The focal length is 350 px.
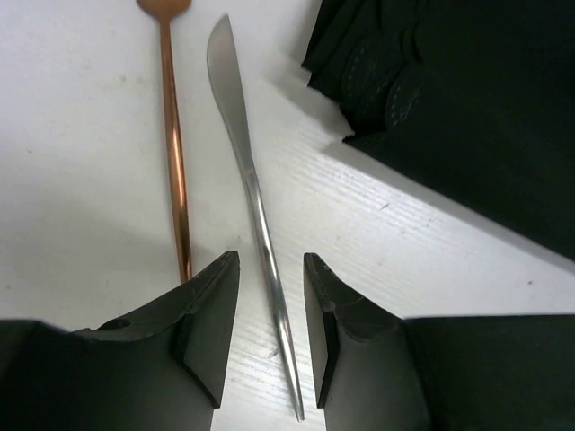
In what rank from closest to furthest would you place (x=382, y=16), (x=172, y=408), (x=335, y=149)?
(x=172, y=408) < (x=382, y=16) < (x=335, y=149)

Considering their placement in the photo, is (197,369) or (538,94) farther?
(538,94)

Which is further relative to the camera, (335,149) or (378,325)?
(335,149)

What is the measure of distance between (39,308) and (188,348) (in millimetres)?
137

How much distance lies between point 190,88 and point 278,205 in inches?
2.81

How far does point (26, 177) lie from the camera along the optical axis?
16.1 centimetres

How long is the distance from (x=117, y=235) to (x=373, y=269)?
0.442ft

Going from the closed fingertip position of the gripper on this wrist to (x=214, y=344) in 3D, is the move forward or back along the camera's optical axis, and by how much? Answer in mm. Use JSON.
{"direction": "back", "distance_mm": 50}

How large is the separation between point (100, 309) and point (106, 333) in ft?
0.405

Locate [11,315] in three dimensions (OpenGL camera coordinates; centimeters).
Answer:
(-13.2, -4.5, -16.5)

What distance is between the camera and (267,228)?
183 millimetres

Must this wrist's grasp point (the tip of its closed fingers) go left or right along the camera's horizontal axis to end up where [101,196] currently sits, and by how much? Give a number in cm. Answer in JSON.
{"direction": "left", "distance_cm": 8.5}

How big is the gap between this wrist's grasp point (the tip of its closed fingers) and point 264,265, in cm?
3.5

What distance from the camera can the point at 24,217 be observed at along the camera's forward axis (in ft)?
0.533

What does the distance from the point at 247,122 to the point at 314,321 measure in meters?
0.107

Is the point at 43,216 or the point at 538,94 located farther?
the point at 538,94

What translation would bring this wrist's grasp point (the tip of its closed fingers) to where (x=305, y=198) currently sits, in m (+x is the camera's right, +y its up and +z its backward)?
(0.014, 0.028, -0.036)

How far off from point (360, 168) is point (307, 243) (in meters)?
0.050

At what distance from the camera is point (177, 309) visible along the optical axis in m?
0.084

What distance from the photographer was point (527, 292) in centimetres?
21.6

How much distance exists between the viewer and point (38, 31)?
15.7cm

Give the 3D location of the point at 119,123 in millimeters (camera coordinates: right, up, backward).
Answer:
(-81, 46, -166)

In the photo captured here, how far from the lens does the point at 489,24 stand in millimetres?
188

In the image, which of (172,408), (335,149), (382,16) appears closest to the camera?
(172,408)

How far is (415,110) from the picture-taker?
0.499 feet

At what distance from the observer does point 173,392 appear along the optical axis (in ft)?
0.224

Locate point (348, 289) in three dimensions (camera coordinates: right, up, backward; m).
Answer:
(0.017, -0.020, -0.101)
